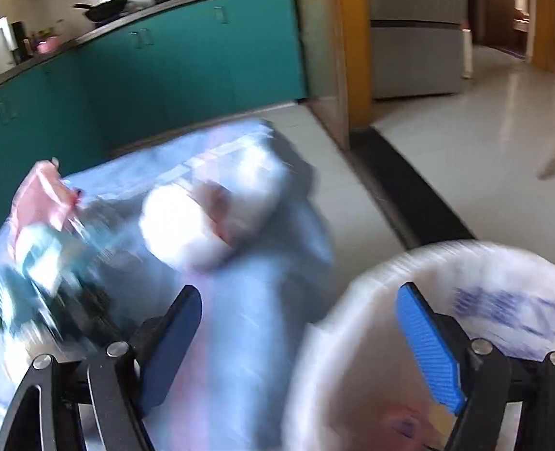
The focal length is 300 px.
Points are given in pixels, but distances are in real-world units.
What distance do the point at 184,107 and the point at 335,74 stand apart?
94.4 centimetres

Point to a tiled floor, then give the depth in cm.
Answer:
(499, 148), 109.9 cm

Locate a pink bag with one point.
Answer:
(397, 432)

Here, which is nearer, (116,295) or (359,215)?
(116,295)

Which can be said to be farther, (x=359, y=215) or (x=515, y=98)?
(x=515, y=98)

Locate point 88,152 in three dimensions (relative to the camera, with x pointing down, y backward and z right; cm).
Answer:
(-38.6, -137.5, -106.2)

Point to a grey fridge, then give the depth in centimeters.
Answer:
(412, 13), 121.2 centimeters

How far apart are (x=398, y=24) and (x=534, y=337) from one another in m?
1.686

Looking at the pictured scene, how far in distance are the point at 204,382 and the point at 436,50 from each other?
193.4 centimetres

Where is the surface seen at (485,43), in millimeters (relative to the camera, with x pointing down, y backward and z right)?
(-2683, -2972, 3043)

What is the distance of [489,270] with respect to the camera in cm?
21.4

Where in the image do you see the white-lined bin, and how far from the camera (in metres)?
(528, 278), 0.194 metres

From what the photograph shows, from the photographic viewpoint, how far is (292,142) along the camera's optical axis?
1.382 m

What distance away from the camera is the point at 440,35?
4.268 ft

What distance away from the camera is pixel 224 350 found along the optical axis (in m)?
0.175

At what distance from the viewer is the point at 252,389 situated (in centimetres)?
15.3

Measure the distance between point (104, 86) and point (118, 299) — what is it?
5.581ft

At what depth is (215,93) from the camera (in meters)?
1.581

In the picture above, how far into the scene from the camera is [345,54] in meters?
1.074

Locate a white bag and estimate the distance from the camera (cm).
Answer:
(209, 220), 21.3 cm

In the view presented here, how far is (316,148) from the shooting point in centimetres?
130.1

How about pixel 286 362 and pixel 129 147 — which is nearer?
pixel 286 362
